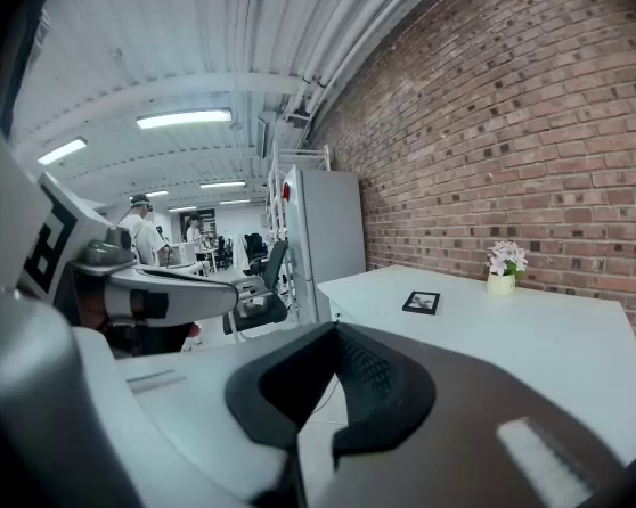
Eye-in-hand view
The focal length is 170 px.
The estimated depth of point <237, 174> from the camera is 12.3ft.
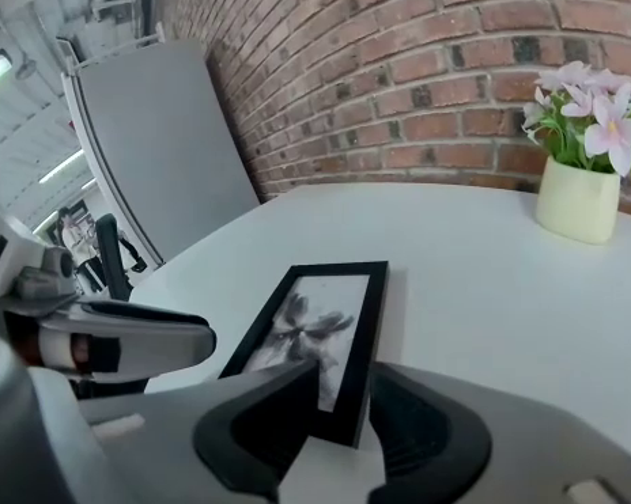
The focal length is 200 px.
The estimated depth of point <404, 201> from the camera is 1.0ft.
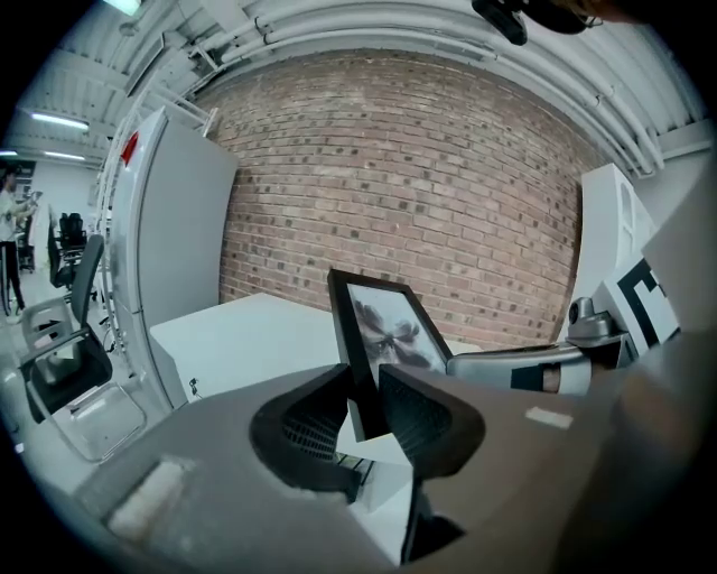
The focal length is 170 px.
The estimated depth of point <428, 327> from the camera is 0.5ft.
